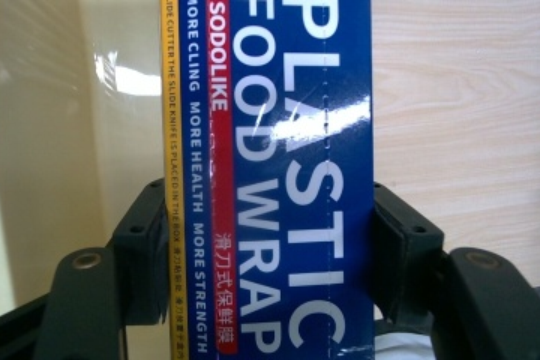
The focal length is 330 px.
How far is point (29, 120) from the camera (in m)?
0.155
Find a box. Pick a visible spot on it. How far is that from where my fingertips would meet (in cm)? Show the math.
Where the fingertips would meet: pixel (259, 198), depth ≈ 11.2 cm
Box: pixel (267, 134), depth ≈ 8.2 cm
Forward = object depth − fingertip depth = 8.2 − 11.2 = -3.0 cm
Right of the fingertips ≈ -0.1 cm
Down from the fingertips ≈ -1.8 cm
Distance = √(forward² + right² + down²) = √((-3.0)² + (-0.1)² + (-1.8)²) = 3.5 cm
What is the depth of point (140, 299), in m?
0.073
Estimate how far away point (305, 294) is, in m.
0.083
